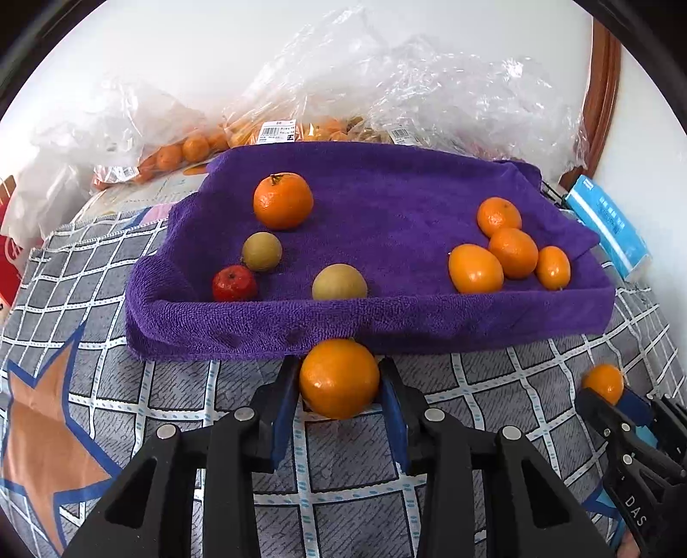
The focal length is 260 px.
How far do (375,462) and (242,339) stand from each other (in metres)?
0.078

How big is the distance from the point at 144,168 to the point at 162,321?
28.3 cm

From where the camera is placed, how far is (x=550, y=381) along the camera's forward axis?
11.8 centimetres

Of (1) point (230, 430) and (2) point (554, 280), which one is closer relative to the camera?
(1) point (230, 430)

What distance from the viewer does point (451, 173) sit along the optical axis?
0.249 m

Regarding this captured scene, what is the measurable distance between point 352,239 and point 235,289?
89 mm

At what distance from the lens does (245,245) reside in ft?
0.475

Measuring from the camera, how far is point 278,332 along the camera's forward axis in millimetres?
106

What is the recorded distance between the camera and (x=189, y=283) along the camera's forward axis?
0.119 metres

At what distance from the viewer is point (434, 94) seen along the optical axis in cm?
23.3

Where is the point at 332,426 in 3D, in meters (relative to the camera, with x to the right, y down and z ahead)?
(-0.003, 0.056, 0.106)

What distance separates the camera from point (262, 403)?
8.2 centimetres

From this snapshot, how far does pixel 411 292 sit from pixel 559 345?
0.118m

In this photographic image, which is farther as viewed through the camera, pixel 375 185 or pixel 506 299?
pixel 375 185

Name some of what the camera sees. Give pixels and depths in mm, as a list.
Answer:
- orange (338,378): 95 mm
- purple tray (386,317): 108 mm

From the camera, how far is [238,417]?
0.238 feet

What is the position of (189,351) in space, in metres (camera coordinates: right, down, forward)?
(-0.073, 0.026, 0.113)
